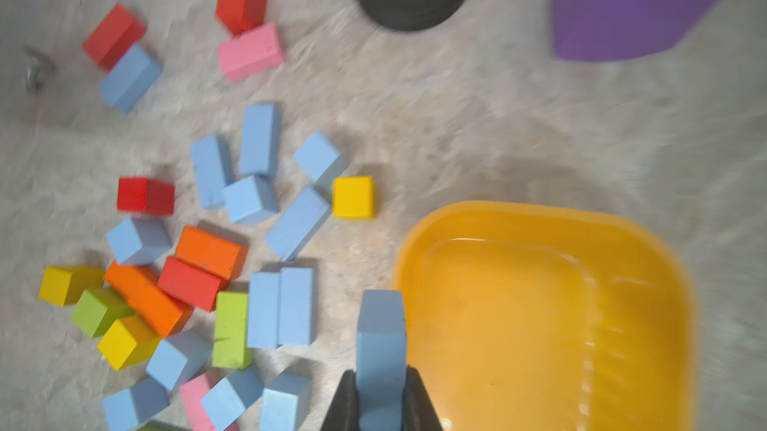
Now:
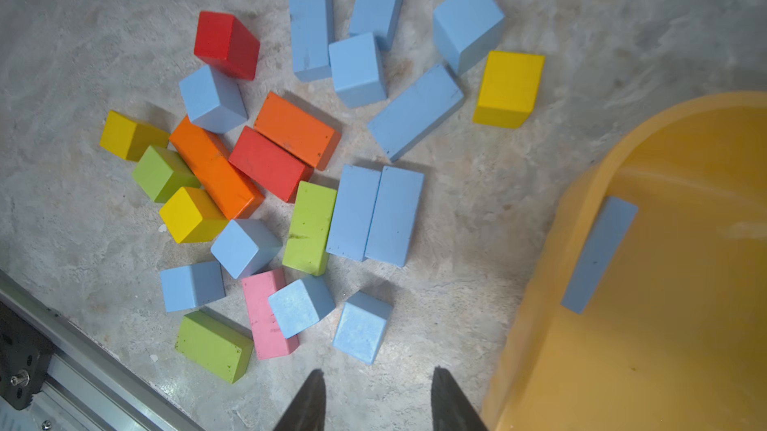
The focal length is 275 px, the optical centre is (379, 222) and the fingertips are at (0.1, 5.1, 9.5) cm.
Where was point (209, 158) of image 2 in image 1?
[140, 288]
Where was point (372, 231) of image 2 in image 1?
[280, 322]
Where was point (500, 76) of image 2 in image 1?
[345, 195]
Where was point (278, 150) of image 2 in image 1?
[196, 271]
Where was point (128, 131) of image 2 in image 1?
[65, 280]
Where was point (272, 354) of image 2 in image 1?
out of view
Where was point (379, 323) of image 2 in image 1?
[293, 399]
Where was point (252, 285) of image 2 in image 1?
[188, 390]
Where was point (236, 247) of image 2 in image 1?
[168, 362]
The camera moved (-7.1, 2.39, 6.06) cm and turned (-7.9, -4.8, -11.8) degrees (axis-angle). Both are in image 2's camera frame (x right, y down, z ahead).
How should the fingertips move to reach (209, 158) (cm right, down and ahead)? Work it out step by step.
Same point in image 1: (140, 288)
Lens distortion: small, but non-square pixels can throw off triangulation
Depth by eye ≈ 22.2 cm
Right of the camera ≈ -13.7 cm
Down from the camera ≈ -4.9 cm
Offset = (right, down, depth) − fingertips = (-13.7, -4.9, 22.2) − (0.1, 5.1, 9.5) = (-13.8, -10.0, 12.7) cm
Between the fingers? no
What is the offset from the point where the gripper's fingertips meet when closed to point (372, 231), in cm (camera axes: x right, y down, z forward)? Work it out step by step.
Same point in image 1: (280, 322)
Lens distortion: small
Corrected for the turn = (280, 322) rotated by (7.9, 4.8, 11.8) degrees = (295, 261)
Disparity in x = 295 − 372 = -77 px
Pixels from centre = 295 − 379 = -84 px
Depth = (focal length × move right − pixels from centre × move ahead) / disparity = (275 × (-7.1) − (-84) × 6.06) / (-77) = (-1952.5 − (-509.04)) / (-77) = -1443.46 / (-77) = 18.7 cm
Right of the camera = (x − centre x) × depth / focal length = (372 − 379) × 18.7 / 275 = -0.5 cm
Down from the camera = (y − centre y) × depth / focal length = (231 − 222) × 18.7 / 275 = 0.6 cm
Offset = (right, down, depth) − fingertips = (-0.5, 0.6, 18.7) − (0.1, 5.1, 9.5) = (-0.6, -4.5, 9.2) cm
Between the fingers? no
